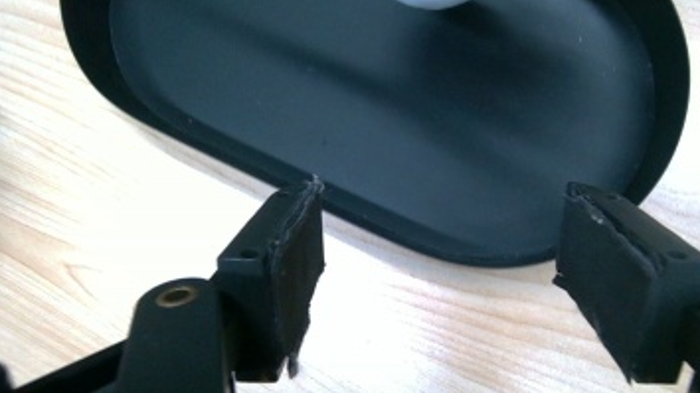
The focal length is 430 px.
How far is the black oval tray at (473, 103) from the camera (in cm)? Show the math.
True size: about 25.0 cm
Edge pixels: (129, 113), (685, 113)
Size in the image = 685 - 129 = 556 px
Depth = focal length * true size / size in the image = 430 * 25.0 / 556 = 19.3 cm
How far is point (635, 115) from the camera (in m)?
0.193
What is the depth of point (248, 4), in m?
0.223
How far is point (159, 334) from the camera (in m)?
0.061
